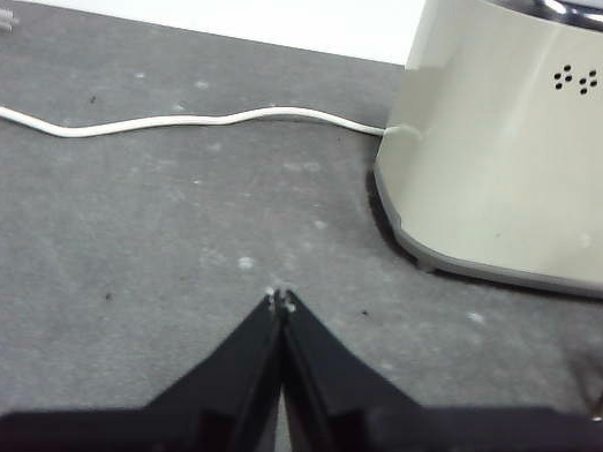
the toaster distance along gripper axis:
16.8 cm
the toaster horizontal side vs hand:
right
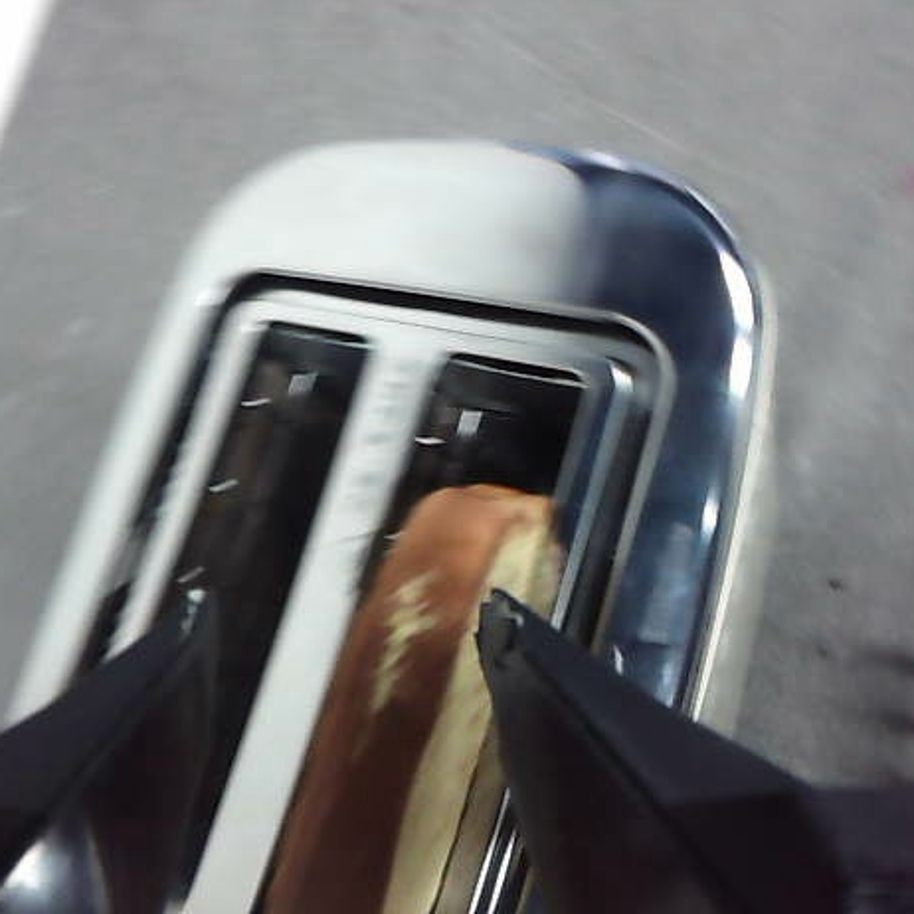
the bread distance along gripper axis:
3.1 cm
